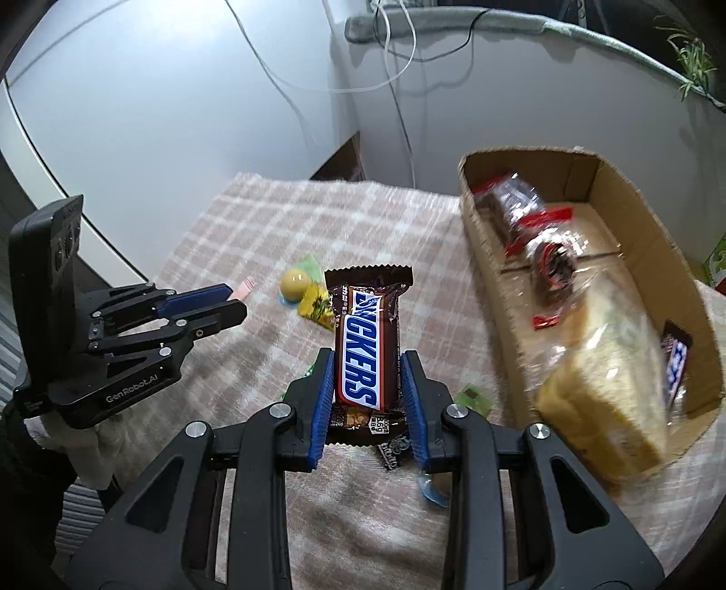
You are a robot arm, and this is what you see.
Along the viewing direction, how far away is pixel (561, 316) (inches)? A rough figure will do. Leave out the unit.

6

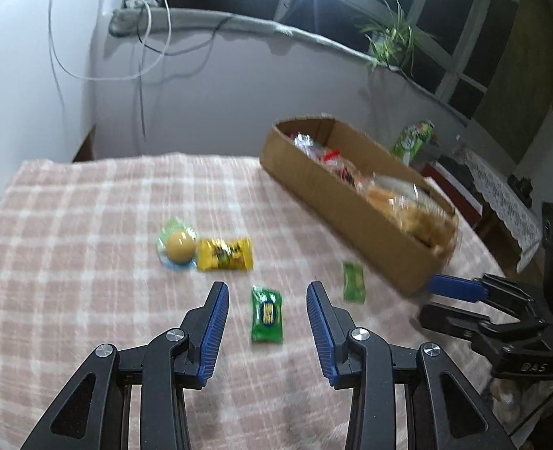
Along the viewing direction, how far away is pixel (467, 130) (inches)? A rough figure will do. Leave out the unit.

35

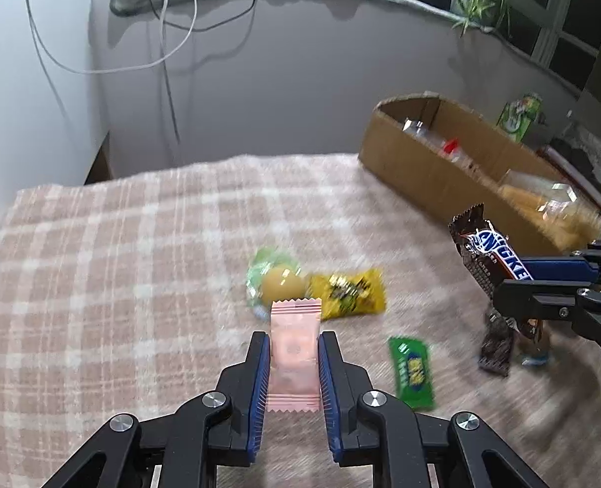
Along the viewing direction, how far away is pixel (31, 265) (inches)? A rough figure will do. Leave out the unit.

6

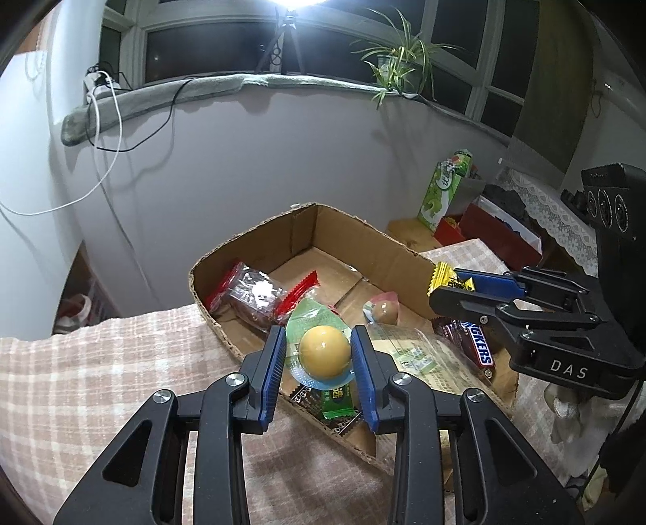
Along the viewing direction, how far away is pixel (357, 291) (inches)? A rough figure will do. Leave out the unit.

10

